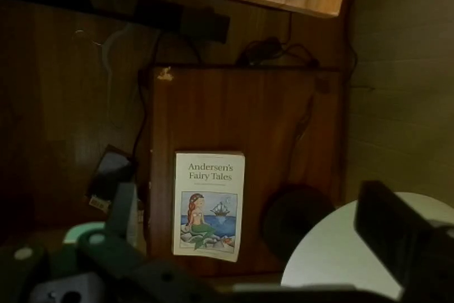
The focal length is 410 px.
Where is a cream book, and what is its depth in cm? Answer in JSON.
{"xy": [207, 171], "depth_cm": 75.6}
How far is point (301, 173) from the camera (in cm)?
81.0
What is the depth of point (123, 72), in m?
1.243
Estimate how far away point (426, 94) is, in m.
1.000
